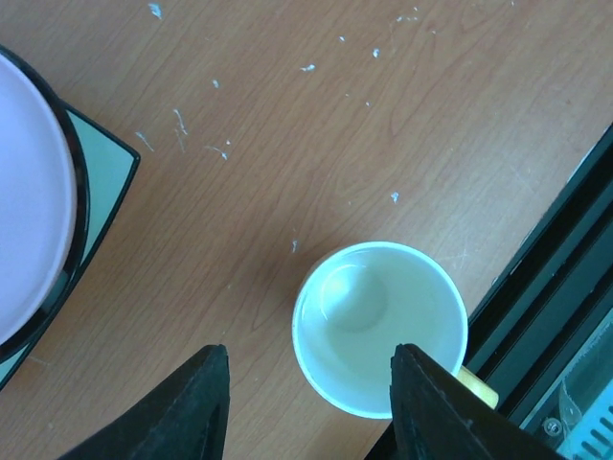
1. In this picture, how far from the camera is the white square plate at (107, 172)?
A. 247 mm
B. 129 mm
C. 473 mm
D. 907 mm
A.
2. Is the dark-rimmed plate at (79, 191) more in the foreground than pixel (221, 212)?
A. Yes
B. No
A.
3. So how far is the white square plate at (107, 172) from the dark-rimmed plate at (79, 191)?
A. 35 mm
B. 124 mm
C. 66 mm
A.
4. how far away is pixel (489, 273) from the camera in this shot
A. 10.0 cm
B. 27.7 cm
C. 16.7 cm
B.
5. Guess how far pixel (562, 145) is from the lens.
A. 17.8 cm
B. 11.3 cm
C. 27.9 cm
C.
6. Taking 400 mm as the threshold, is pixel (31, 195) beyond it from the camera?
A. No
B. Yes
A.
